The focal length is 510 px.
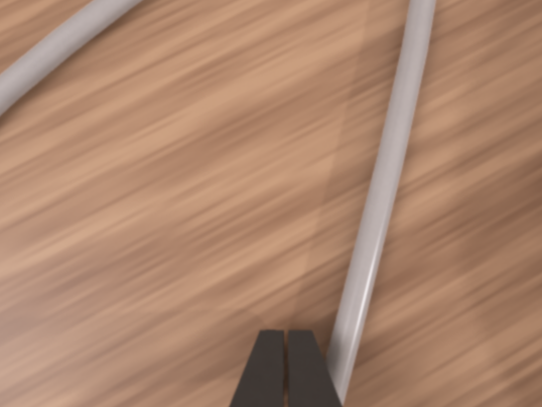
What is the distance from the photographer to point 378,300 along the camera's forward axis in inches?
4.45

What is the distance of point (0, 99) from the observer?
11.1 centimetres

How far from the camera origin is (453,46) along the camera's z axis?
121 millimetres

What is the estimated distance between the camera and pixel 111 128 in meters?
0.116

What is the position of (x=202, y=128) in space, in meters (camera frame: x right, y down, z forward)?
(-0.016, -0.017, 0.117)

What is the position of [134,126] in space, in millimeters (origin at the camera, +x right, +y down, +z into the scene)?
(-31, -18, 116)

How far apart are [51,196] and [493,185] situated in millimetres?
101

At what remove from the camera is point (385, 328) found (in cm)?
11.2

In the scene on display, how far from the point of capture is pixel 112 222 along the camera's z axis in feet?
0.372

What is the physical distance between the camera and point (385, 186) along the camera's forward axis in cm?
11.0

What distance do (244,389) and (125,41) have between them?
8.2 centimetres

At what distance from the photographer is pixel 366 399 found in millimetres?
110

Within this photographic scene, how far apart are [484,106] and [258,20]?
58mm

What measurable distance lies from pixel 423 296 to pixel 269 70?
6.3cm

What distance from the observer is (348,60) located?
0.120 meters

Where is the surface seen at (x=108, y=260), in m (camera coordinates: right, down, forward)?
(-0.036, 0.012, 0.112)

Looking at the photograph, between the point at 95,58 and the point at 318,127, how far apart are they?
0.178 feet
